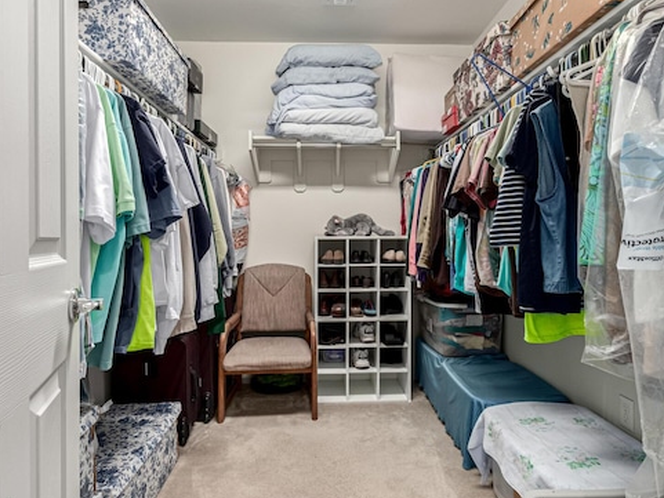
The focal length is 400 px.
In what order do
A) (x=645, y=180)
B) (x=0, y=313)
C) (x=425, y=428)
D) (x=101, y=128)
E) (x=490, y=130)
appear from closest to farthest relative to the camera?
(x=0, y=313) → (x=645, y=180) → (x=101, y=128) → (x=490, y=130) → (x=425, y=428)

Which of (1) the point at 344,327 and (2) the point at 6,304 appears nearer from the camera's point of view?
(2) the point at 6,304

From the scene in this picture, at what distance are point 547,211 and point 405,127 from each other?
176 centimetres

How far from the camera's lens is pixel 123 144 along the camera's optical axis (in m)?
1.20

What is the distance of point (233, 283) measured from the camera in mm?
2662

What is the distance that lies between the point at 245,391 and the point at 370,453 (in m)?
1.13

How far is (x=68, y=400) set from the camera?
2.48 ft

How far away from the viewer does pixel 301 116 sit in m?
2.56

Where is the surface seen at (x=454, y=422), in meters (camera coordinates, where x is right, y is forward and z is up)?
(0.64, 2.10, -0.90)

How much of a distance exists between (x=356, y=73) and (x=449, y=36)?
83cm

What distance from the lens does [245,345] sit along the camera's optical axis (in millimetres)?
2531

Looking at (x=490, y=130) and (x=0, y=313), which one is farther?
(x=490, y=130)

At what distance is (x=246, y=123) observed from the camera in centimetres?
299

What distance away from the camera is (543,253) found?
3.81 feet

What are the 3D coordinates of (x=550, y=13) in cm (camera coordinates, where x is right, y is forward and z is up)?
(82, 146, 89)

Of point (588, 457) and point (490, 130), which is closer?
point (588, 457)

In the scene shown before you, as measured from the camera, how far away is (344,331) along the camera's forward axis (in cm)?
288

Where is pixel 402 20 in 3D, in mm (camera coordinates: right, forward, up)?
(473, 2635, 1541)

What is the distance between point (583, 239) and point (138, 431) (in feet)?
5.89

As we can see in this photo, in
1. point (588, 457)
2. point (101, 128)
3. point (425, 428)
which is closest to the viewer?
point (101, 128)

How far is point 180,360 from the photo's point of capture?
2.06m

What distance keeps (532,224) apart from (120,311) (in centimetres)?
128

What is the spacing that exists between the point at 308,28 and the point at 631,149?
2.47 m
